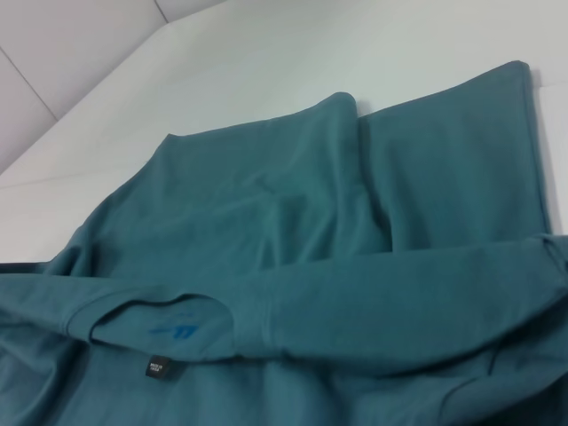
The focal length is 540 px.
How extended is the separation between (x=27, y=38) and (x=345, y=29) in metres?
0.649

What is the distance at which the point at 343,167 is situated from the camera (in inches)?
17.76

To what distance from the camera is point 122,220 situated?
0.581m

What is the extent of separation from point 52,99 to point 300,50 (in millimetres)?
584

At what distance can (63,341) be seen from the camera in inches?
17.34

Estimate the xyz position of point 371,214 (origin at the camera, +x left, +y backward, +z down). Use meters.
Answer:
(-0.060, -0.390, -0.001)

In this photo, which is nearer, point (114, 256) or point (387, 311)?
point (387, 311)

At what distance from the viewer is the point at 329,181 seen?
0.445 metres

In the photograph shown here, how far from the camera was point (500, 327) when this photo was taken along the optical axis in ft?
0.881

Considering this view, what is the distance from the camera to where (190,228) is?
504 mm

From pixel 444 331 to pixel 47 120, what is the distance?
993mm

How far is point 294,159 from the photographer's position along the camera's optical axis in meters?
0.509

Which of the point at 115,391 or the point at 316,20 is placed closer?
the point at 115,391

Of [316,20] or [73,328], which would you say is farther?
[316,20]

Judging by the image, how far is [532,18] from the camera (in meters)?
0.520

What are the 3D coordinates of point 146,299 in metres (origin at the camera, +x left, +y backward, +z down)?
(0.105, -0.400, 0.062)

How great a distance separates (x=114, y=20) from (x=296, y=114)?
0.777 m

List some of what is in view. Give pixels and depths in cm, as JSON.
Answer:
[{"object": "label", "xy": [158, 367], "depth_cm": 36.4}, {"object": "shirt", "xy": [311, 222], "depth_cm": 42.0}]
